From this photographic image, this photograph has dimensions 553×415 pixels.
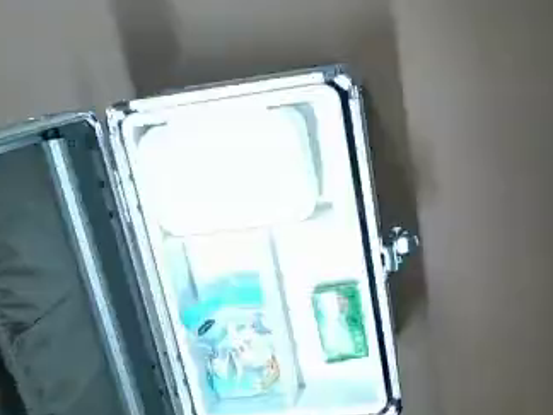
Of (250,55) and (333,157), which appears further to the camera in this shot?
(250,55)

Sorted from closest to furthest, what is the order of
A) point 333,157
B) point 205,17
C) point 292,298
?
1. point 333,157
2. point 292,298
3. point 205,17

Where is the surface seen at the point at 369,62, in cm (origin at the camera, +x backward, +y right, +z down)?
(-53.4, 7.5, -11.5)

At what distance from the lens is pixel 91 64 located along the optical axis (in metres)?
0.57

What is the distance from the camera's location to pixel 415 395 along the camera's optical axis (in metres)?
0.60

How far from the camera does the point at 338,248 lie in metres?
0.47

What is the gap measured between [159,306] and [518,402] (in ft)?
1.13

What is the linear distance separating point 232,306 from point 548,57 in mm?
314

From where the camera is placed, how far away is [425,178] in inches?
21.64

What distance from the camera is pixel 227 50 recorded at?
54.9 cm

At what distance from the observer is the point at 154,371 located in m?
0.49

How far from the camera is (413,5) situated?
1.701ft

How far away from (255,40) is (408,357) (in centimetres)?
30.6

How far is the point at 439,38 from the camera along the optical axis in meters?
0.52

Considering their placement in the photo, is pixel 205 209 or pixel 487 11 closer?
pixel 205 209

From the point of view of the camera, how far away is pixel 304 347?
50.1 cm

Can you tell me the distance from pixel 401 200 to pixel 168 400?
247 millimetres

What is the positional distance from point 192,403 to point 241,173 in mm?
184

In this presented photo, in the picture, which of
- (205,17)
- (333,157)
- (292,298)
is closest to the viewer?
(333,157)

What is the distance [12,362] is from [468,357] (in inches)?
15.10

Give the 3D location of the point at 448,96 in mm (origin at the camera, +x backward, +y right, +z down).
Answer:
(-531, 139, -90)

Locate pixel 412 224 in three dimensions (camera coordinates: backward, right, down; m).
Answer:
(-0.562, 0.117, 0.015)

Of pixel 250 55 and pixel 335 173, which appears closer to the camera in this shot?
pixel 335 173
